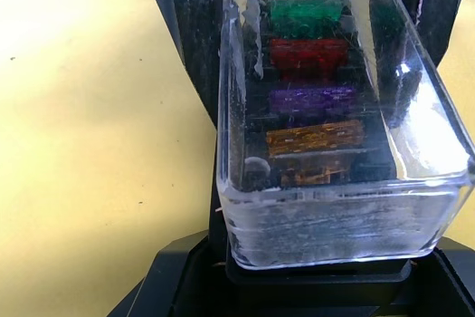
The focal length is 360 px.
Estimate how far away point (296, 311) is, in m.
0.077
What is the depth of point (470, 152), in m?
0.061
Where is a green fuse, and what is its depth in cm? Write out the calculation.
Pixel: (297, 18)
Endpoints: (270, 18), (339, 18)
Apparent span = 339 - 270 = 69 px
Physical span ≈ 1.7 cm
Distance from the camera = focal length * physical span / apparent span = 360 * 1.7 / 69 = 8.9 cm
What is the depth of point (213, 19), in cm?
8.2
